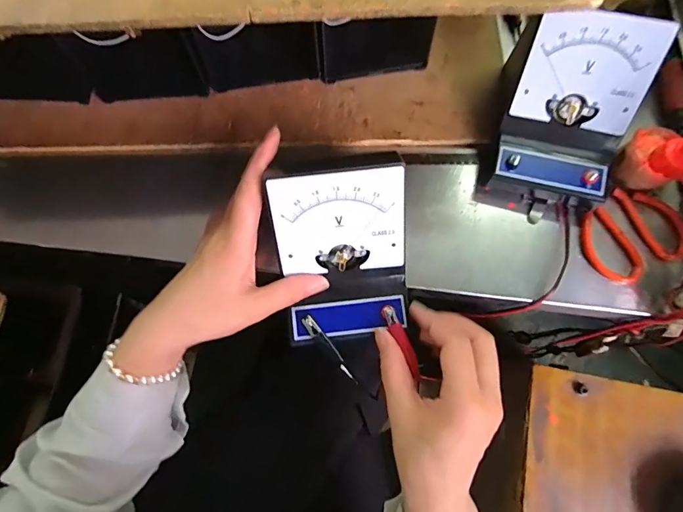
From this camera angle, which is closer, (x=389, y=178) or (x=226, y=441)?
(x=389, y=178)

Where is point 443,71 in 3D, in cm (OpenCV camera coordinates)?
(9.8, -17.7, 38.5)

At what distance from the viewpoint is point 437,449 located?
25.8 centimetres

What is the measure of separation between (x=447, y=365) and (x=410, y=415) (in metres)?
0.042

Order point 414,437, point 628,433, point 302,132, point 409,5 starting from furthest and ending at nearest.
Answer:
1. point 628,433
2. point 302,132
3. point 414,437
4. point 409,5

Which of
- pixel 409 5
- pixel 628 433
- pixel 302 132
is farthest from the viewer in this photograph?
pixel 628 433

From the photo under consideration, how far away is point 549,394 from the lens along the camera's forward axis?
0.423 meters

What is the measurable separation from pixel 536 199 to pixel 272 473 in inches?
15.52

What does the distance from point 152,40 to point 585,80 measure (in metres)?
0.388

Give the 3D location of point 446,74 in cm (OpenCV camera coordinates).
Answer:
(10.1, -17.5, 38.5)

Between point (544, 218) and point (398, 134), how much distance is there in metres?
0.150

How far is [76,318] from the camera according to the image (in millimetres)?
498

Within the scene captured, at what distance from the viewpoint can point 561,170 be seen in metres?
0.338

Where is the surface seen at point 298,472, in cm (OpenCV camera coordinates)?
(-4.8, 23.9, 44.4)

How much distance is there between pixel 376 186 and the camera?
271 millimetres

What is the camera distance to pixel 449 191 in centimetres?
36.1

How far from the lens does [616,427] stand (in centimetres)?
41.5

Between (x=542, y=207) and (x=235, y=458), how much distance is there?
412mm

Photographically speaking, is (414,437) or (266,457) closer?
(414,437)

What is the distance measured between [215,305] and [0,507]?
219mm

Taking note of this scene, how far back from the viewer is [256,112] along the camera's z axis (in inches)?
14.55

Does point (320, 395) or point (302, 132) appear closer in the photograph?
point (302, 132)

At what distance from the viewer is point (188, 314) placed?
277mm
